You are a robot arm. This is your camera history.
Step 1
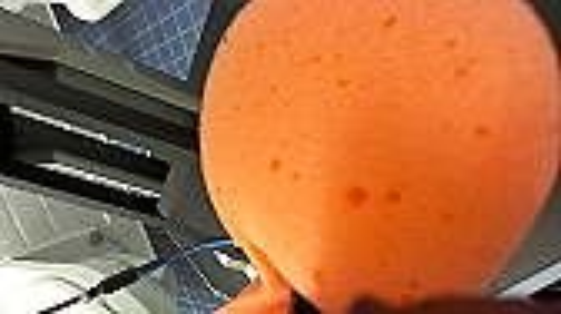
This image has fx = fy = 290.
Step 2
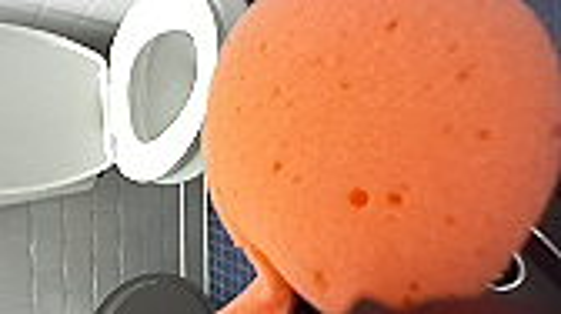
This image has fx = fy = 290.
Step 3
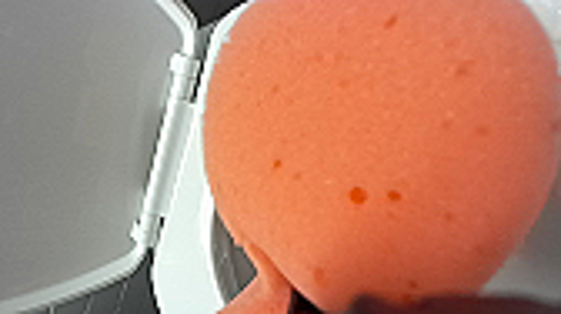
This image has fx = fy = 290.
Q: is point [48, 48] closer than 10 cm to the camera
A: no
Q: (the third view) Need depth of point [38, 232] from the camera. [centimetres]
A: The depth is 27.7 cm.
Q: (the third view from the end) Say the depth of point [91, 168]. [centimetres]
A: The camera is 28.4 cm from point [91, 168].
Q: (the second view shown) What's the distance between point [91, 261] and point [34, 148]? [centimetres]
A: Best guess: 47.3 cm.
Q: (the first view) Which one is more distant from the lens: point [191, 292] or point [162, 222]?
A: Point [191, 292] is the more distant one.
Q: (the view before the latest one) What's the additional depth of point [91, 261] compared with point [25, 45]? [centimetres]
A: My estimate is 29.1 cm.
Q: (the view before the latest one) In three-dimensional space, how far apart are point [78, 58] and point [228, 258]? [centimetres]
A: Best guess: 81.7 cm.
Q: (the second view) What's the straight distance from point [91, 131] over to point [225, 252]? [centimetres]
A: Just about 66.2 cm.
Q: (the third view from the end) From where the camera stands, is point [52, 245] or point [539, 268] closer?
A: Point [539, 268] is in front.
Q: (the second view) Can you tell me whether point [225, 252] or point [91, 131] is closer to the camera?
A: Point [91, 131] is the nearer one.
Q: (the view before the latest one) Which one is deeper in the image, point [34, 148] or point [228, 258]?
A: It would be point [228, 258].
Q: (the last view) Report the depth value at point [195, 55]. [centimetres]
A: Maybe 29.3 cm.
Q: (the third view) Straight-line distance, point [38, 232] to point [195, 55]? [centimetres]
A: Just about 22.9 cm.
